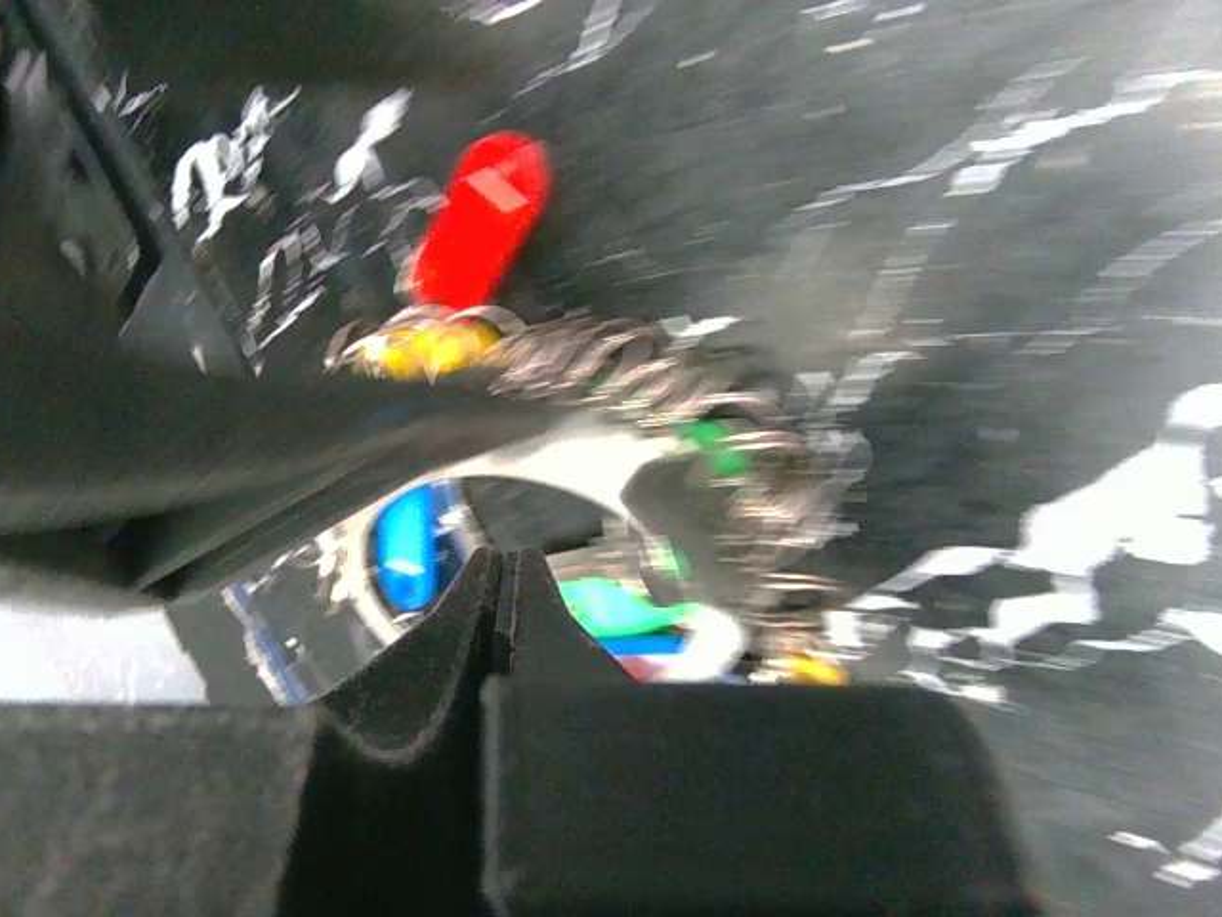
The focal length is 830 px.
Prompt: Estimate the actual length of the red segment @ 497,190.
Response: Approximately 45 millimeters.

